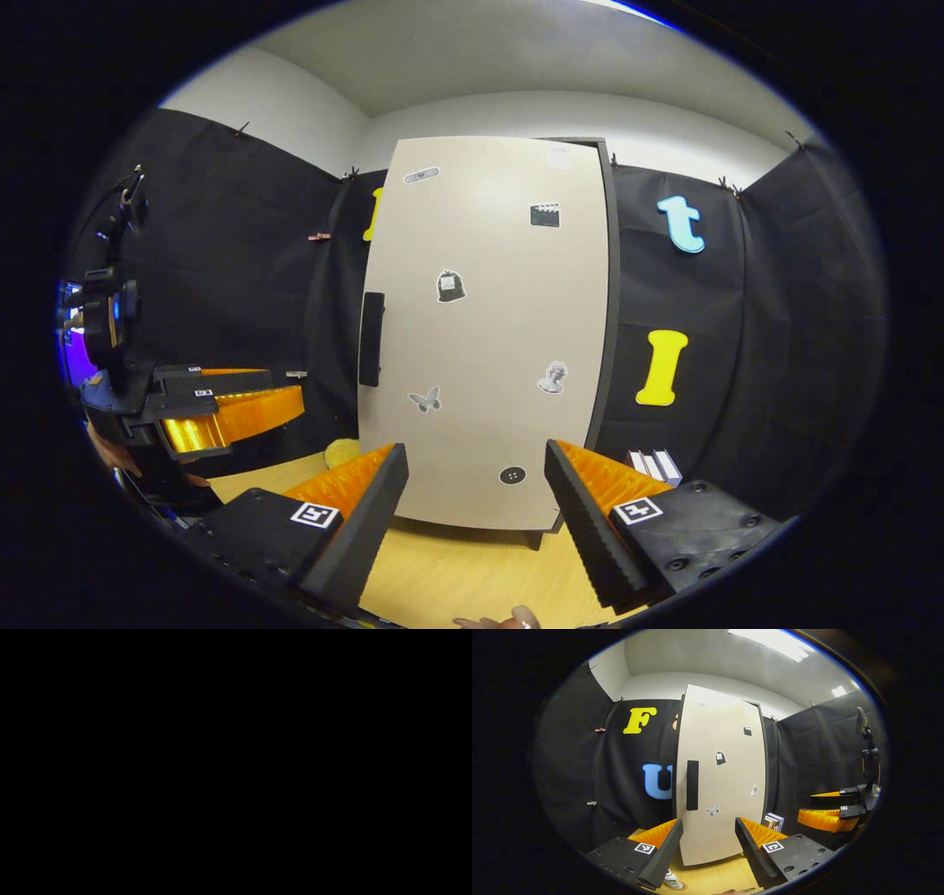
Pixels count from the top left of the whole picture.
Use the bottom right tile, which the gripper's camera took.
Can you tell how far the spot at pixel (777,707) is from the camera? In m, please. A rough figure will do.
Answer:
Its depth is about 1.58 metres.
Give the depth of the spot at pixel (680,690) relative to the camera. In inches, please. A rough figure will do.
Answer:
It's 43 inches away.
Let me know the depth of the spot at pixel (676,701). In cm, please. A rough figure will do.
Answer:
The spot at pixel (676,701) sits about 102 centimetres away.
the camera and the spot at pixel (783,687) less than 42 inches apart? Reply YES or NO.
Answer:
NO
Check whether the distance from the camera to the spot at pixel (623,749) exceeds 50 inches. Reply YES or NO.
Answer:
NO
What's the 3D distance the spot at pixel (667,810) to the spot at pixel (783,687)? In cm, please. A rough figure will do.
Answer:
Close to 289 centimetres.
